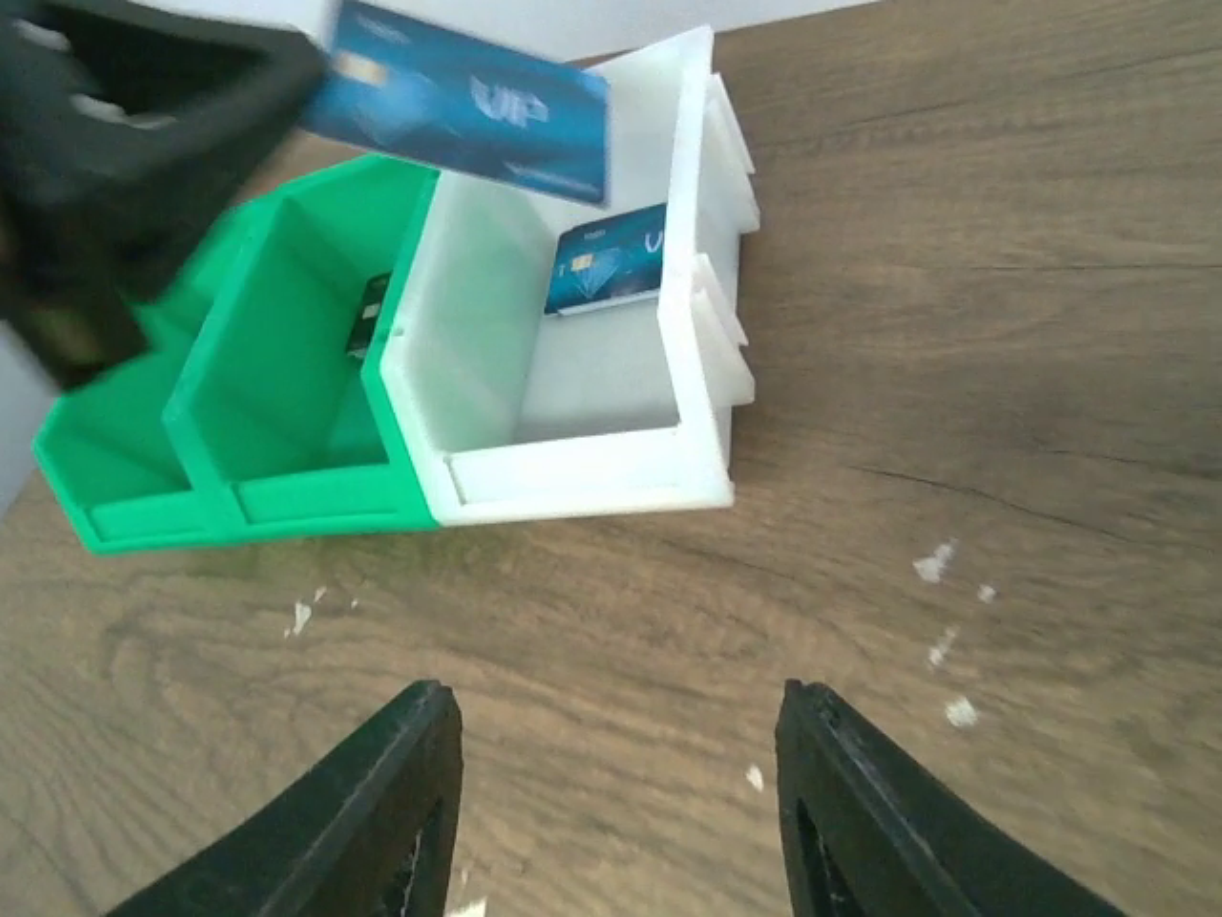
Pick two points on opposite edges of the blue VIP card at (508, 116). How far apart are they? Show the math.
True span ≈ 8.3 cm
Endpoints: (333, 66), (606, 145)
Span in pixels = √((606 − 333)² + (145 − 66)²) = 284 px
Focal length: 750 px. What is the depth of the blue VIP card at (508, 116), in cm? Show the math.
Depth = focal length × true span / span in pixels = 750 × 8.3 / 284 = 21.9 cm
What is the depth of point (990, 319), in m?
0.264
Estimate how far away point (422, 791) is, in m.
0.084
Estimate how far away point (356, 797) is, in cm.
6.5
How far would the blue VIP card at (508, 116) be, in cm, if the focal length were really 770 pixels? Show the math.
Depth = focal length × true span / span in pixels = 770 × 8.3 / 284 = 22.5 cm
